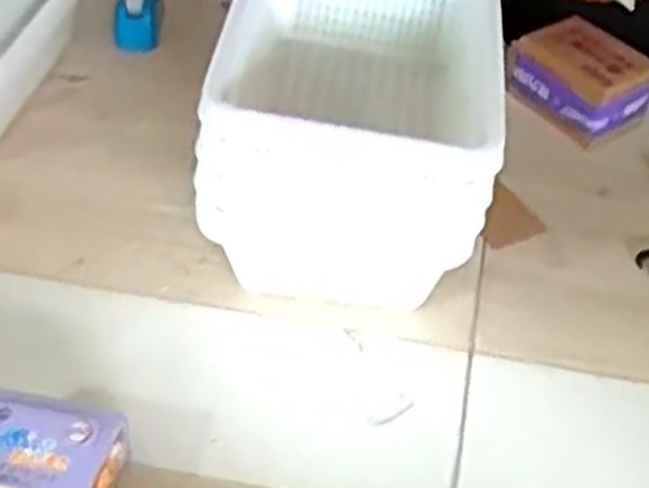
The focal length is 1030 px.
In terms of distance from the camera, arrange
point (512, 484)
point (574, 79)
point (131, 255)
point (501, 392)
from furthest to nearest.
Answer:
point (574, 79)
point (131, 255)
point (501, 392)
point (512, 484)

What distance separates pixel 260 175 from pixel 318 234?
0.306 feet

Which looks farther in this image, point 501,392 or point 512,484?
point 501,392

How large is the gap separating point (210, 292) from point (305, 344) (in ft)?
0.38

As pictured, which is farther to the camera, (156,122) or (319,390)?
(156,122)

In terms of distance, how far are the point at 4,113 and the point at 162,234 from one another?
0.776ft

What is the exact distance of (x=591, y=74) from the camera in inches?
50.38

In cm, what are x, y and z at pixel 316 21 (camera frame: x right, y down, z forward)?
(-0.9, -24.7, 115.4)

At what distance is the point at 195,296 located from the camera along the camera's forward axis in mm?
1065

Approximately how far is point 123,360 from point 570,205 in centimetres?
54.0

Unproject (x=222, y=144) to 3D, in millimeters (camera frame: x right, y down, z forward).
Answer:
(-90, -87, 918)

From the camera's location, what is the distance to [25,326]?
3.312 ft

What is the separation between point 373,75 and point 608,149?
32.6cm

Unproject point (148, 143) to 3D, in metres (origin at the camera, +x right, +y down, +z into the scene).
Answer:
(-0.215, -0.123, 1.277)

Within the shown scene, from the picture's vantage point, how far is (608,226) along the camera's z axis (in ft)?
3.86

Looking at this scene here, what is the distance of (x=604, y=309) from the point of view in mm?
1099

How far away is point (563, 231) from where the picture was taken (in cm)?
116.7

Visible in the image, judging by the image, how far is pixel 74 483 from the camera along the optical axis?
812mm

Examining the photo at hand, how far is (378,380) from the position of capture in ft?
3.27

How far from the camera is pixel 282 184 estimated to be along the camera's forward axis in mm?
947

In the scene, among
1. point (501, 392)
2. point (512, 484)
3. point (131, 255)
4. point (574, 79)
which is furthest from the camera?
point (574, 79)

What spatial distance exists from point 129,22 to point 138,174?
293mm

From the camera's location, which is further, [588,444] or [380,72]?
[380,72]
